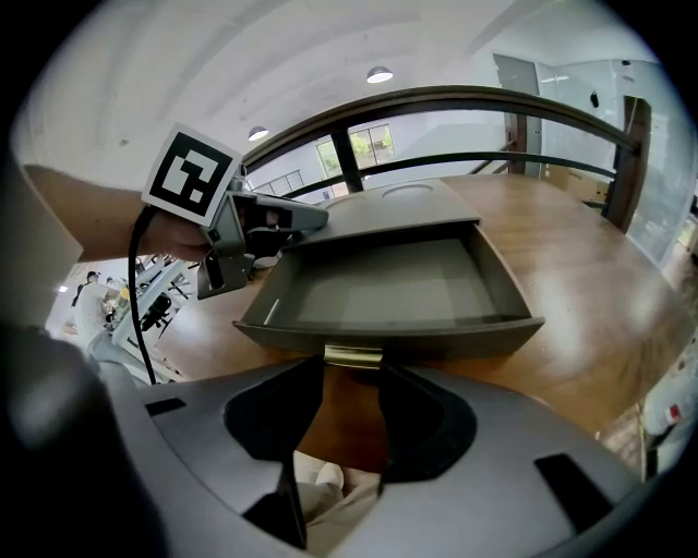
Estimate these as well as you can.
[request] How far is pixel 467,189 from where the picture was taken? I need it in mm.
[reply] About 334mm.
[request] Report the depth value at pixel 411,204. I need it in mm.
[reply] About 199mm.
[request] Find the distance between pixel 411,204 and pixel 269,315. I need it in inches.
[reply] About 9.0in.
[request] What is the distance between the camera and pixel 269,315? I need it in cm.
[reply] About 18.6cm.
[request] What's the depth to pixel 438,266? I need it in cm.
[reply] About 15.8cm.
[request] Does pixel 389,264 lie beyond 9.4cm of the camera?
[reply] Yes.
